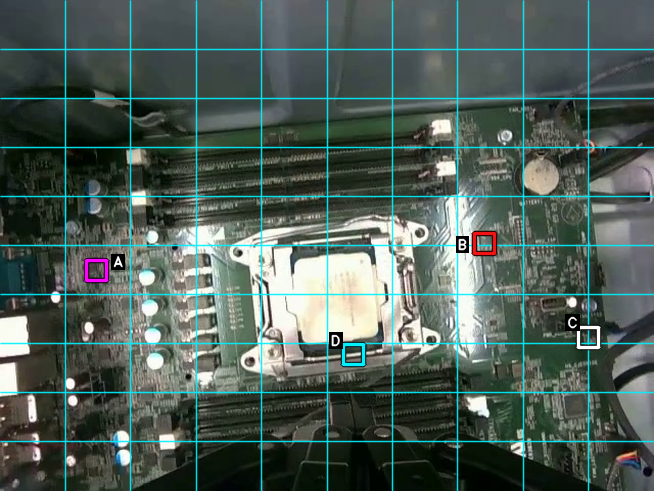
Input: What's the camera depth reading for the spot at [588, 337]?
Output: 8.3 inches
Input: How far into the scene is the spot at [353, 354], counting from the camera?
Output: 8.0 inches
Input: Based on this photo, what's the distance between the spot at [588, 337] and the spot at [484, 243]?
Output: 2.9 inches
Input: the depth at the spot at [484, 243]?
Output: 8.4 inches
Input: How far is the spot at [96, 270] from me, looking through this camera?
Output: 8.0 inches
